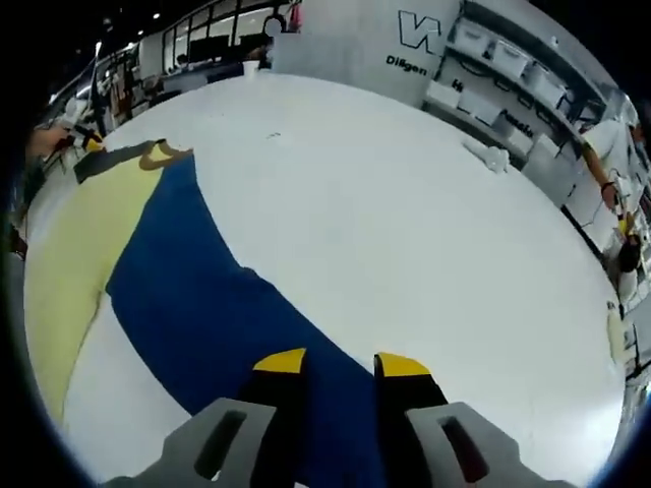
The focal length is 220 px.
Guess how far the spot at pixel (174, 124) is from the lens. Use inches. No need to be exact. 12 in
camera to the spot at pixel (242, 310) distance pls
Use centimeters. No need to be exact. 14 cm
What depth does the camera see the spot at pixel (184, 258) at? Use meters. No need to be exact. 0.15 m
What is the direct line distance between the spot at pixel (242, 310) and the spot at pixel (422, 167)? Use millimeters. 322 mm
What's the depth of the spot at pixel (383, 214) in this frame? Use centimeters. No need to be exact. 22 cm
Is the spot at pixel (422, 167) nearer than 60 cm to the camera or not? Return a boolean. True
